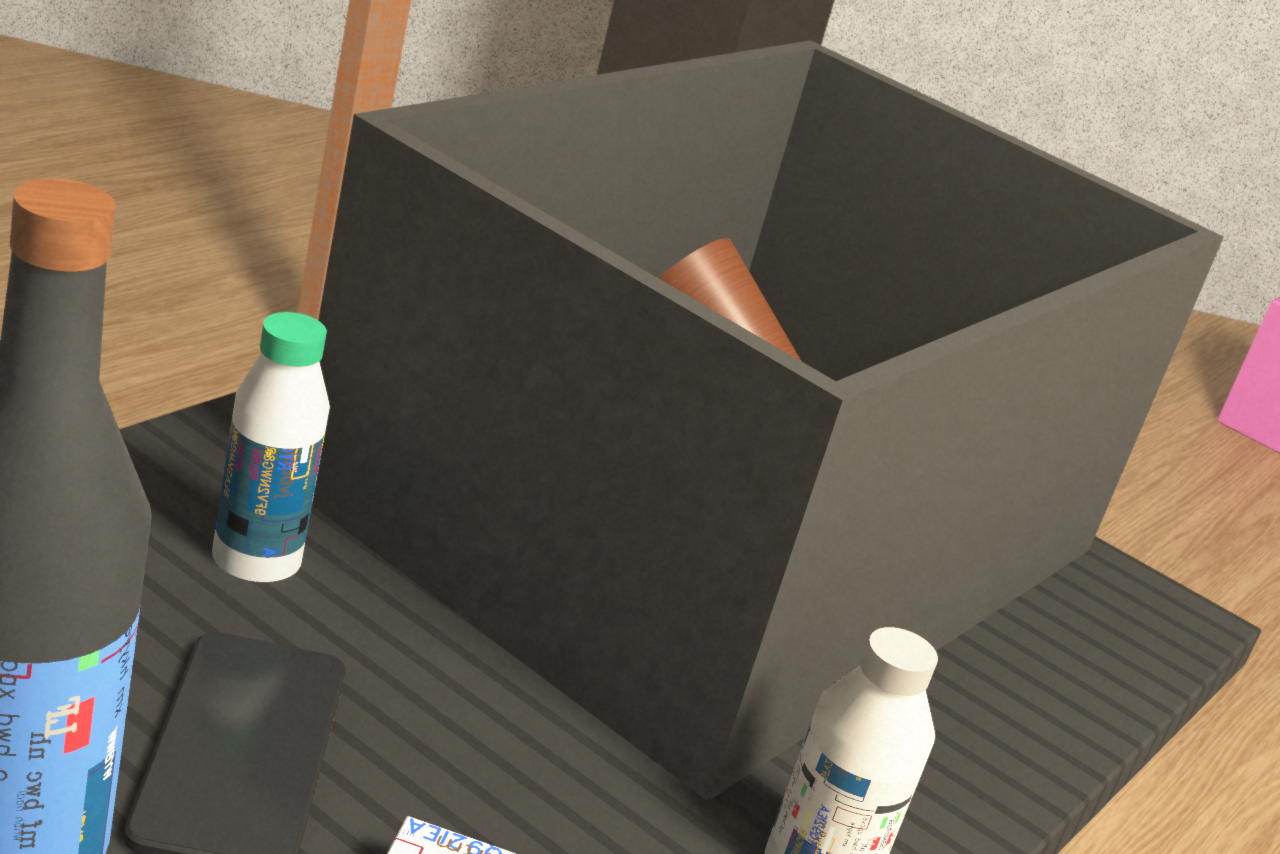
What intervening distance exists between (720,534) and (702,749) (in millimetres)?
110

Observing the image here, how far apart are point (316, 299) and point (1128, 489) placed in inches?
51.13

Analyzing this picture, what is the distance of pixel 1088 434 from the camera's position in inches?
41.02

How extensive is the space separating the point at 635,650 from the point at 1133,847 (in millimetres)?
1440

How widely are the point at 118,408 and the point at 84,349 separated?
6.270 feet

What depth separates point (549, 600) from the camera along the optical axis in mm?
900

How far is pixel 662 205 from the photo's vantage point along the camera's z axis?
3.728 ft

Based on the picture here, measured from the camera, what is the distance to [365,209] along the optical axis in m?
0.914

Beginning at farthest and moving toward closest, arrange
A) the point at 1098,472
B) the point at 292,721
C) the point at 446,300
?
the point at 1098,472 → the point at 446,300 → the point at 292,721

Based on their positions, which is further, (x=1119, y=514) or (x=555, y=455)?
(x=1119, y=514)

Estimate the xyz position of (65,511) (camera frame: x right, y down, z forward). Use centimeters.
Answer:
(-18.4, 2.7, 59.3)

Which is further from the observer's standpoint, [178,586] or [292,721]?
[178,586]

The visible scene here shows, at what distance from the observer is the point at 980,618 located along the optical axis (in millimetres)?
1055

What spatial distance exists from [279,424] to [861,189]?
464 mm

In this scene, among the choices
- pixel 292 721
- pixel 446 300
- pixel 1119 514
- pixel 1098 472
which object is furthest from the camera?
pixel 1119 514

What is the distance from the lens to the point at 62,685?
0.620 meters

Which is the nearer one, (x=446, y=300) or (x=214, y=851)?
(x=214, y=851)

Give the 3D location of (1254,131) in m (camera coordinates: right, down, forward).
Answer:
(1.159, -0.557, 3.486)

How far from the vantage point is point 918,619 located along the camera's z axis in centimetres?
97.1

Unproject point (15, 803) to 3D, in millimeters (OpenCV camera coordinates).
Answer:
(-216, 130, 639)

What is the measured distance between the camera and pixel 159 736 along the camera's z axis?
2.641 ft

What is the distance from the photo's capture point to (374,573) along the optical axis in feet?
3.143

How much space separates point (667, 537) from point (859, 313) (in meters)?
0.414
